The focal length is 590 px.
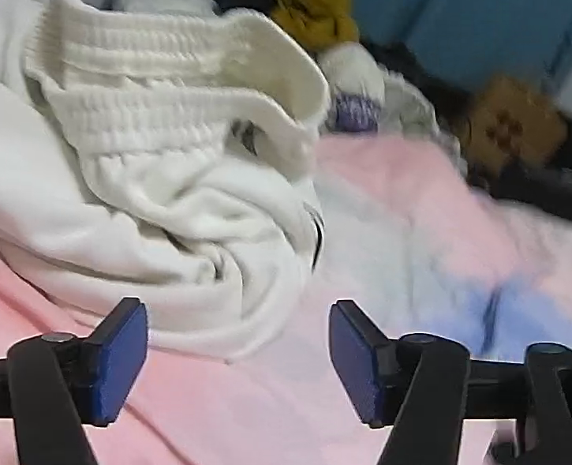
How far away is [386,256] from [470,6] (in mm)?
1555

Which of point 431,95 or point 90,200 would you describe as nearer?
point 90,200

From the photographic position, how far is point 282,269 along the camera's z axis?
1.550 ft

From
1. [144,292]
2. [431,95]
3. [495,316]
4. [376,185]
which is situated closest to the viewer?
[144,292]

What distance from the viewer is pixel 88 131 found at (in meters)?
0.382

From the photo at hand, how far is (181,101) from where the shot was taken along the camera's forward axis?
0.407 m

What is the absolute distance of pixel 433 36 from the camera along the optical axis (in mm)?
1903

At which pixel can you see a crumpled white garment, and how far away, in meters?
(107,159), 0.383 meters

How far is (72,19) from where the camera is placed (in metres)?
0.410

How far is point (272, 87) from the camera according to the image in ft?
1.541

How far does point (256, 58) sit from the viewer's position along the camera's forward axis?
1.529 ft

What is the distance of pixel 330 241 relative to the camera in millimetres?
627

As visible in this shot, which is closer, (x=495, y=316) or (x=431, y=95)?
(x=495, y=316)

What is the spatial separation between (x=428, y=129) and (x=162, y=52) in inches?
45.19

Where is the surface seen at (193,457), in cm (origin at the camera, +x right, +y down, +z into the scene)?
(-5.2, 13.3, 32.9)

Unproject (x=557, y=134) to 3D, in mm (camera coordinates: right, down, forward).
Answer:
(922, -310, 1841)

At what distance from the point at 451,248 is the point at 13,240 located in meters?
0.507

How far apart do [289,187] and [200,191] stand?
0.092 m
